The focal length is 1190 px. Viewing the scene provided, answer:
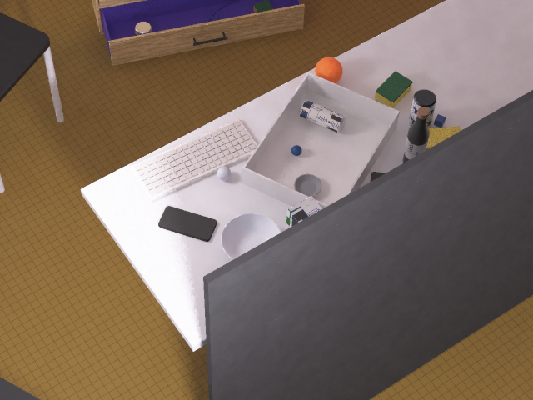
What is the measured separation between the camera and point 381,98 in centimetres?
353.7

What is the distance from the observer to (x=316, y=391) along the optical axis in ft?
11.728

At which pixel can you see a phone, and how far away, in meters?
(187,223), 3.288 meters

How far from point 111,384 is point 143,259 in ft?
2.879

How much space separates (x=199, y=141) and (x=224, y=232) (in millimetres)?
338

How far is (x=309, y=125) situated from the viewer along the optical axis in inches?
137.59

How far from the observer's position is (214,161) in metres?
3.402

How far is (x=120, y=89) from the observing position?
4663 mm

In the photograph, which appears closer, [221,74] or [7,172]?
[7,172]

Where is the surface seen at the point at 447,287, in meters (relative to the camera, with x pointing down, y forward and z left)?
(0.263, 3.588, -0.548)

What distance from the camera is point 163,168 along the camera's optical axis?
11.088 feet

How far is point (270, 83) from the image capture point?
15.405 ft

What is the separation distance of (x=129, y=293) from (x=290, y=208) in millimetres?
1157

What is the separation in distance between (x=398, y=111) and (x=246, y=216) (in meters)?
0.559

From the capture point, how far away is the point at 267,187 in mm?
3325

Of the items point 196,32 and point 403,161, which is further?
point 196,32

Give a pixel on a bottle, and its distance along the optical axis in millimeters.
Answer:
[417,136], 3296 millimeters

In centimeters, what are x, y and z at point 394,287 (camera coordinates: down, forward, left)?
(24.4, 332.1, -35.8)

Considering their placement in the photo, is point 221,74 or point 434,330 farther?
point 221,74
